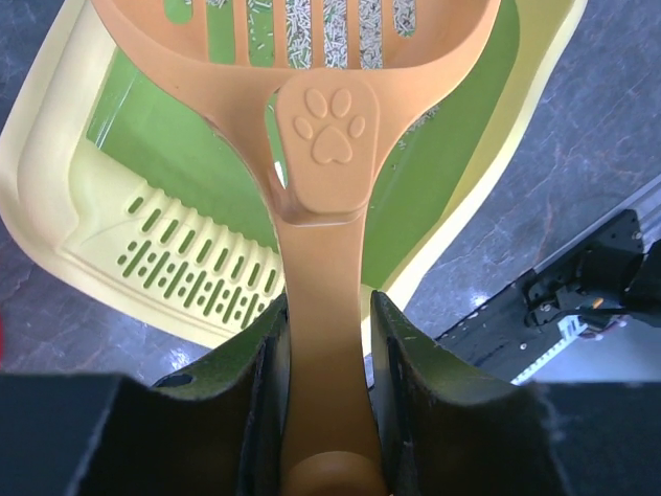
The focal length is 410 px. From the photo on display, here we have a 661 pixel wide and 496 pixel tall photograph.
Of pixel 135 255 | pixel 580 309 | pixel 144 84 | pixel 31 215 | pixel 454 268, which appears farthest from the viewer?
pixel 580 309

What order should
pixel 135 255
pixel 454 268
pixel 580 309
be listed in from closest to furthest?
1. pixel 135 255
2. pixel 454 268
3. pixel 580 309

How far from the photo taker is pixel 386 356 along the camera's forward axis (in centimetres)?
10.7

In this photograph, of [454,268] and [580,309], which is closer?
[454,268]

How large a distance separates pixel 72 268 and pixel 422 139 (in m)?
0.30

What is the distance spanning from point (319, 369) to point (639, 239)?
0.60 meters

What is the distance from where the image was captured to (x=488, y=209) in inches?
17.61

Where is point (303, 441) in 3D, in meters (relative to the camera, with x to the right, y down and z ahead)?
(-0.007, 0.050, 0.105)

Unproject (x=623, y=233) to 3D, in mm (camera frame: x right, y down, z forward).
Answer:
(382, -18, 521)

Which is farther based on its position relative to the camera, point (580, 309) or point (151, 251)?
point (580, 309)

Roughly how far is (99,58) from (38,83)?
4.3 cm

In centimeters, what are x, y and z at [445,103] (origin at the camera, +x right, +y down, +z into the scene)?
(10.9, -13.8, 38.7)

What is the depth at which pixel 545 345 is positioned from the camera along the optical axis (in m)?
0.51

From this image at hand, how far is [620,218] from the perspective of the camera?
517mm

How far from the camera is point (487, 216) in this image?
1.470 ft

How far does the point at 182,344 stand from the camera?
0.35 metres

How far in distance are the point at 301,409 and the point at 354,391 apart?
1.4cm

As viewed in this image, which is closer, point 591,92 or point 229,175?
point 229,175

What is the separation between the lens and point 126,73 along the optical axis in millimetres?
304

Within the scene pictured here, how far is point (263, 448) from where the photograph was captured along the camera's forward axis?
0.298 feet

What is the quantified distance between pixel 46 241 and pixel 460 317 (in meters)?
0.39

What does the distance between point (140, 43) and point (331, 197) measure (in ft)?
0.18

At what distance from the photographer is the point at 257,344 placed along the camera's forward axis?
9.7 cm
